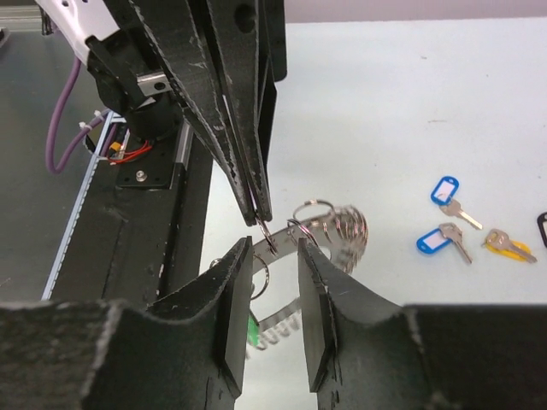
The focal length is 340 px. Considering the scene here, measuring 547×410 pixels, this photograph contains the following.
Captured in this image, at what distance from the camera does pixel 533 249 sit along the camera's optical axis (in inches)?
14.70

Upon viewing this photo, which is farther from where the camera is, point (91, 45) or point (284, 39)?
point (91, 45)

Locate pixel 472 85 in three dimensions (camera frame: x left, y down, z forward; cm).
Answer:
(-29.7, -18.5, 50.4)

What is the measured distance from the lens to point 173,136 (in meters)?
0.464

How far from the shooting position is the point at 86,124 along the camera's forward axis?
497 millimetres

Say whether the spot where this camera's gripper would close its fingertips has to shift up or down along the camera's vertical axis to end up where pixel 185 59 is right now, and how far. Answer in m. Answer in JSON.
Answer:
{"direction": "up", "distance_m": 0.072}

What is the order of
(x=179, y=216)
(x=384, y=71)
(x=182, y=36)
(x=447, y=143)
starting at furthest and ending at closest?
(x=384, y=71)
(x=447, y=143)
(x=179, y=216)
(x=182, y=36)

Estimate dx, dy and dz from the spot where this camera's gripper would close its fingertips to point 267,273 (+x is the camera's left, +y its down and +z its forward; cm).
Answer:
(0.9, 5.0, 18.6)

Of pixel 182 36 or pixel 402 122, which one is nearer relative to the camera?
pixel 182 36

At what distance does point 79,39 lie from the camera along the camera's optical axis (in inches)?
13.08

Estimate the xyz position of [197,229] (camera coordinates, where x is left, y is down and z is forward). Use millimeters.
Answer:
(99, 28, 411)

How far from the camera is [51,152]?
37.1 centimetres

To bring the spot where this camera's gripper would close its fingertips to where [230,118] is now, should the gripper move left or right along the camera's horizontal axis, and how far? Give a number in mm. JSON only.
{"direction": "left", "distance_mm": 18}

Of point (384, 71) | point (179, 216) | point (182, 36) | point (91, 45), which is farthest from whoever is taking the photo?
point (384, 71)

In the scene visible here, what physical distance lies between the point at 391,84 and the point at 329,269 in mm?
485

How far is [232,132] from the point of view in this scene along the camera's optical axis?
13.6 centimetres

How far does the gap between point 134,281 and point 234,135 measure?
296 millimetres

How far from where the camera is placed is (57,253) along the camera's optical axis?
0.393 m

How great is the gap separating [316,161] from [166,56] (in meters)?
0.335

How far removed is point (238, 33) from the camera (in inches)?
4.81

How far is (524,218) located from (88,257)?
51.6 cm

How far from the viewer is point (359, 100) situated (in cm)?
49.7

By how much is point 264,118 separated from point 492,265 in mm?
333

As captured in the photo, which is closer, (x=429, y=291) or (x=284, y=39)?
(x=284, y=39)

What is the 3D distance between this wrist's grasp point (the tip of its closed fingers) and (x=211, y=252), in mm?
251

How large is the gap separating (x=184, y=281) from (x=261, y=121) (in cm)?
26.2

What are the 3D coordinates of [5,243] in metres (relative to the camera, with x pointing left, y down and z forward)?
(0.332, 0.045, 0.403)
